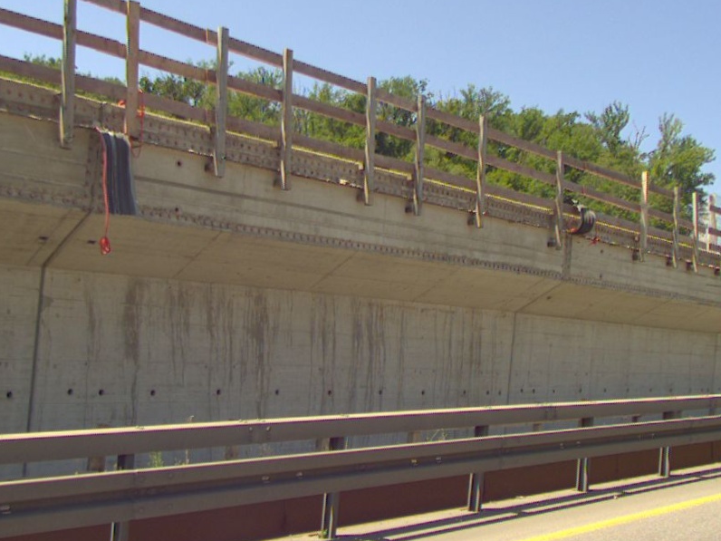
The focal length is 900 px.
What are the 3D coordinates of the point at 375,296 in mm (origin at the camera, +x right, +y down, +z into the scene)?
(209, 420, 14624)

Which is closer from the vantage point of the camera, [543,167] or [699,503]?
[699,503]

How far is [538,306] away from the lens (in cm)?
1802

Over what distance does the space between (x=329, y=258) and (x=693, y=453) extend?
234 inches

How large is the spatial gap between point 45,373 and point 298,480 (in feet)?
16.4

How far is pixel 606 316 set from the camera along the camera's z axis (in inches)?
796

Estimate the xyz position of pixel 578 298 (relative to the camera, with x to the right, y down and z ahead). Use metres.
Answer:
(4.25, 0.56, 18.38)

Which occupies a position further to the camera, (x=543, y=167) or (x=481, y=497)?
(x=543, y=167)

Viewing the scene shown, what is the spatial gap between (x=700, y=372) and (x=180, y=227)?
17.5 meters

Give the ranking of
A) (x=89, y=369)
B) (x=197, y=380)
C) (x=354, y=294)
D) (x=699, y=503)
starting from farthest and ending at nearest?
(x=354, y=294) → (x=197, y=380) → (x=89, y=369) → (x=699, y=503)

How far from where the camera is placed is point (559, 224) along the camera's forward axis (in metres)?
16.6

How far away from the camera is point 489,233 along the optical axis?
15209mm

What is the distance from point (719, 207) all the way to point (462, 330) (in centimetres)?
884

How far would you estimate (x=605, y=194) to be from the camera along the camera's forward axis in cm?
1783

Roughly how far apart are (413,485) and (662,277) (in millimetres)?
12637

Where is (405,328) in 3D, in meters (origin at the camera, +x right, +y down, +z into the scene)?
(0.72, 0.94, 15.17)

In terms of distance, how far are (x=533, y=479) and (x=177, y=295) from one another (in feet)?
16.3

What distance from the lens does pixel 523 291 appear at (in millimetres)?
16905

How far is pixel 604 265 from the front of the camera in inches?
712

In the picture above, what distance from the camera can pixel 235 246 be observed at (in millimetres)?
11481

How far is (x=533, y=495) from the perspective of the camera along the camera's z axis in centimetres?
940

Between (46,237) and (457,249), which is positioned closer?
(46,237)

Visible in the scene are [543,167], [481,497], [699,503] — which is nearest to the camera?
[699,503]
